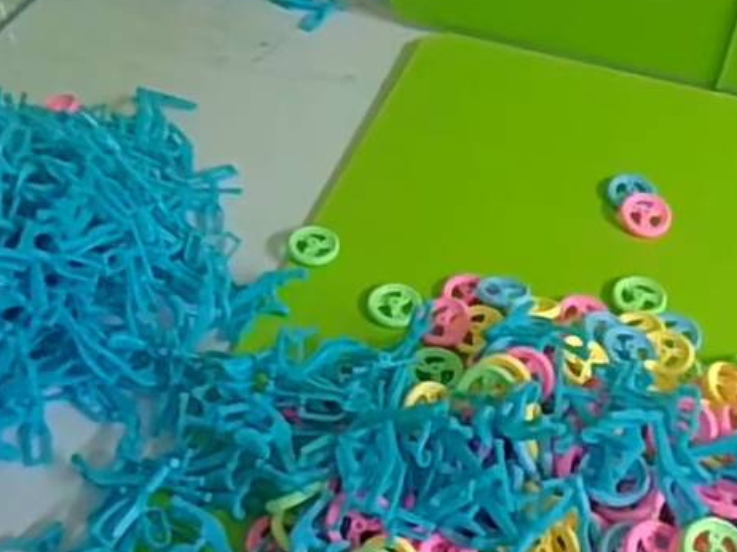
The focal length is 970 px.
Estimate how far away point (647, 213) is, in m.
0.585
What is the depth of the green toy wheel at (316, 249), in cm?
57.0
